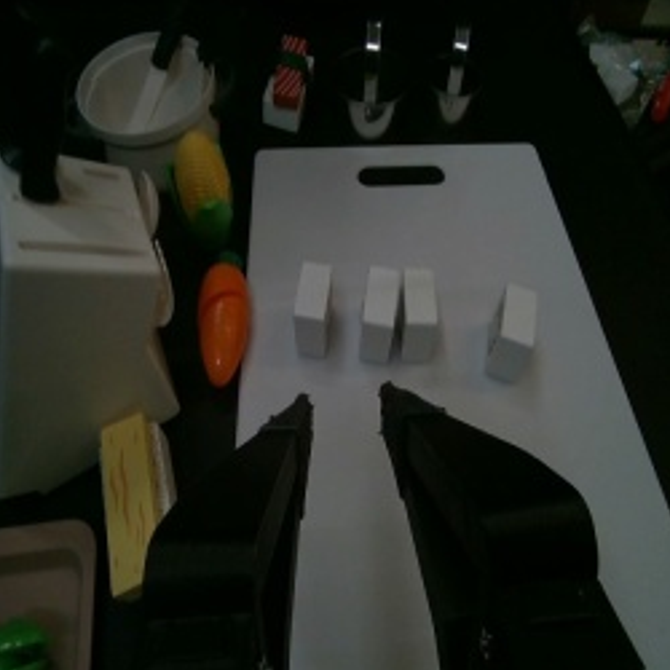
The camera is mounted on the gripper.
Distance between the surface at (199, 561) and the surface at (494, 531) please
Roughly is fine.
approx 5 cm

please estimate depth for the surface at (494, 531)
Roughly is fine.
I'd estimate 7 cm.

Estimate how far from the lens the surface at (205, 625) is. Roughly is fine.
About 7 cm from the camera.

